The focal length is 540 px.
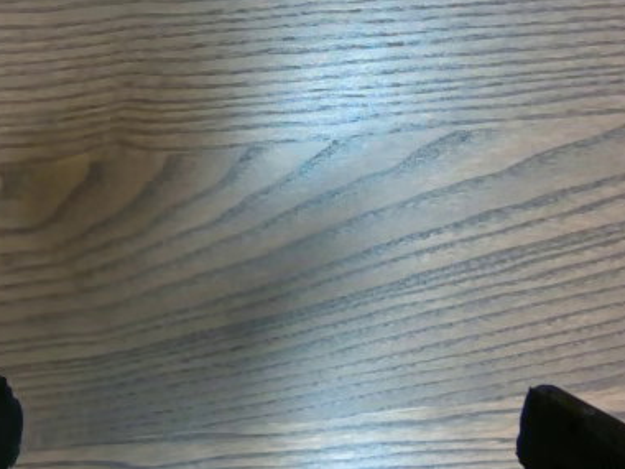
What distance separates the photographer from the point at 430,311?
23.4 cm

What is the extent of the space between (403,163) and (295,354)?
92mm

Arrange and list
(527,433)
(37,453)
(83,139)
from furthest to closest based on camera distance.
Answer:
(37,453)
(83,139)
(527,433)

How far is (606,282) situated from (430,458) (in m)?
0.11

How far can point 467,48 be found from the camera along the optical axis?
21.3 centimetres

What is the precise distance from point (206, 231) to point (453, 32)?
0.12m

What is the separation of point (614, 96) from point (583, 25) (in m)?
0.03

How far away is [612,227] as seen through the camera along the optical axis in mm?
237

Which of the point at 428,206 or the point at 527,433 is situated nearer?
the point at 527,433

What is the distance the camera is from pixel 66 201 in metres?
0.20

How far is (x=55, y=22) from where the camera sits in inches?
7.46

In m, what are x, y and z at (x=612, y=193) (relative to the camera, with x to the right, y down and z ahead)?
(0.126, -0.017, 0.234)

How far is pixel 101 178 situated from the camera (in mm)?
204

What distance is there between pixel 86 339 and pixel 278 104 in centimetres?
12.4

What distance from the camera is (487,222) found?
0.23 m

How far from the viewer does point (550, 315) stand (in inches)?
9.50

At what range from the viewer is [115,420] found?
225 mm

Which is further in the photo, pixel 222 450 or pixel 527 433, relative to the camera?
pixel 222 450

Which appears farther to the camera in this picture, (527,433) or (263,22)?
(263,22)

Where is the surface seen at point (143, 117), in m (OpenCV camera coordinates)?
(-0.065, -0.045, 0.201)

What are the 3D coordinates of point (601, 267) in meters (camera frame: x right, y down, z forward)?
(0.124, 0.014, 0.240)

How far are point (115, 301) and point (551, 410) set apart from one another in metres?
0.17

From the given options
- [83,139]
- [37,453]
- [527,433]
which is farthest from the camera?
[37,453]
